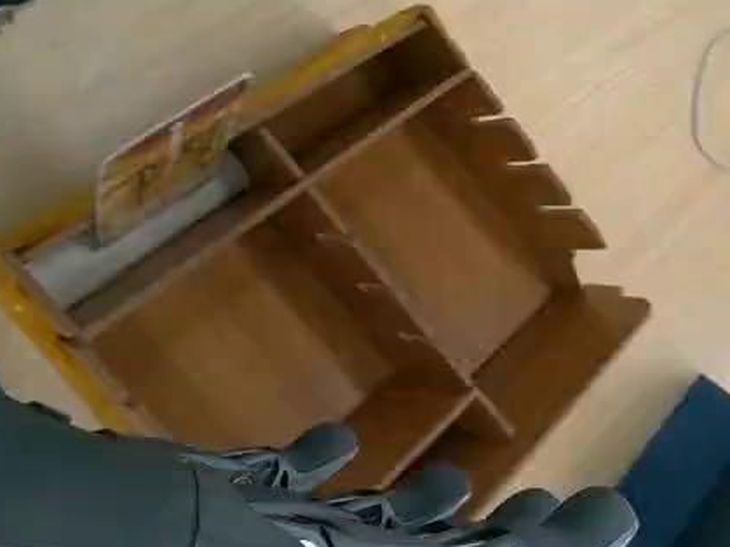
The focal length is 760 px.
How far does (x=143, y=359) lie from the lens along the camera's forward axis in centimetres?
30.1

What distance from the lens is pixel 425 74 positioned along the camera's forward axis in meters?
0.353

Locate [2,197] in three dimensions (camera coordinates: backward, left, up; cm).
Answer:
(-31.5, 14.3, 3.0)

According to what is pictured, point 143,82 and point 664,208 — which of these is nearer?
point 143,82

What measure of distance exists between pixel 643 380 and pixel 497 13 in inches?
12.27

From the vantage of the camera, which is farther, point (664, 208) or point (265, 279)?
point (664, 208)

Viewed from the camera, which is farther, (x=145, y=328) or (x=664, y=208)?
(x=664, y=208)

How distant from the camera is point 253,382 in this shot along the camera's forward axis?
316 millimetres

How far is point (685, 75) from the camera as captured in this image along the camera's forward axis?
22.42 inches

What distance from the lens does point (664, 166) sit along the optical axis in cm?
56.8

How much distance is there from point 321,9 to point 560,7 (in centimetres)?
18.0

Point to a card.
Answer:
(168, 154)

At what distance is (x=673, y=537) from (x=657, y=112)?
31.8 centimetres

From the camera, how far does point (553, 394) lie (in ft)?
1.020

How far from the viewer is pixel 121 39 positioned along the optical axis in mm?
333

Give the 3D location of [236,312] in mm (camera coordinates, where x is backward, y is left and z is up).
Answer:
(-319, 53, -17)

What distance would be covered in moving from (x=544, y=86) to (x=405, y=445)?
0.288 m

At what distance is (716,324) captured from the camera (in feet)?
2.103
